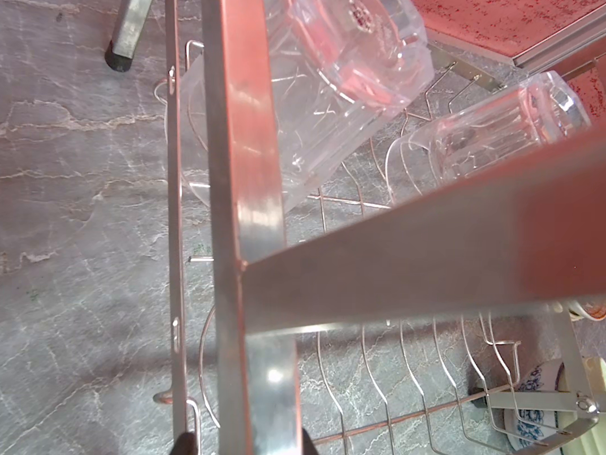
[INFO] depth at the blue-floral bowl @ 533,418: 14 inches
[INFO] pixel 481,378 vs pixel 9,58 nearer: Pixel 9,58
[INFO] farther object (pixel 51,344 | pixel 344,428): Pixel 344,428
[INFO] farther target (pixel 479,419, pixel 236,205): Pixel 479,419
[INFO] Euclidean distance the blue-floral bowl @ 533,418 to pixel 481,378: 2 inches
[INFO] pixel 134,55 depth estimate: 9 inches
